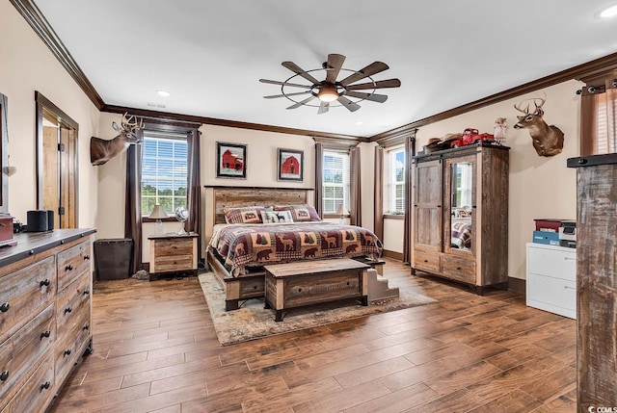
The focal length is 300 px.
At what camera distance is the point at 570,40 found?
8.98ft

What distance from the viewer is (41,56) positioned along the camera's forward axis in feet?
8.43

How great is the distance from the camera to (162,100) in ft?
14.4

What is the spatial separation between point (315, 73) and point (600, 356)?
131 inches

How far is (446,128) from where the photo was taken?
4.91 meters

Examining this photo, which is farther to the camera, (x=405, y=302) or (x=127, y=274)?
(x=127, y=274)

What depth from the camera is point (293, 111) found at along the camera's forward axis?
485cm

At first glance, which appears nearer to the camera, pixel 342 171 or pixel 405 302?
pixel 405 302

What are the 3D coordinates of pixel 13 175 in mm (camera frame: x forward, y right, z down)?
(2180, -2156, -225)

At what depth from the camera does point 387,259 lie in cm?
613

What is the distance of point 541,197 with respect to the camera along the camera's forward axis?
3654mm

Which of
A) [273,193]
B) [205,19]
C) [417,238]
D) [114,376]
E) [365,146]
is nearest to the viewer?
[114,376]

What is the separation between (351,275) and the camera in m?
3.23

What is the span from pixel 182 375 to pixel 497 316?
2.97 m

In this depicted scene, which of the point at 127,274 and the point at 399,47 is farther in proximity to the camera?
the point at 127,274

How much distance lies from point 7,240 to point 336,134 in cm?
562

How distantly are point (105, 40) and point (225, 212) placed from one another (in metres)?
2.95

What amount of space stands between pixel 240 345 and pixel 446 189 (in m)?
3.38

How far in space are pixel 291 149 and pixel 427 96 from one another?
2.69 metres

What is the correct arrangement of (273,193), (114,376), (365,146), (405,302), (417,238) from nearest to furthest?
(114,376) → (405,302) → (417,238) → (273,193) → (365,146)

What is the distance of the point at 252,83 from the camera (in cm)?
376

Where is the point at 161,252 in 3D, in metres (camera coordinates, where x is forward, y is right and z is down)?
(4.38, -2.16, 0.68)

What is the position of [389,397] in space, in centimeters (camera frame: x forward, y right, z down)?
(179, 49, 114)
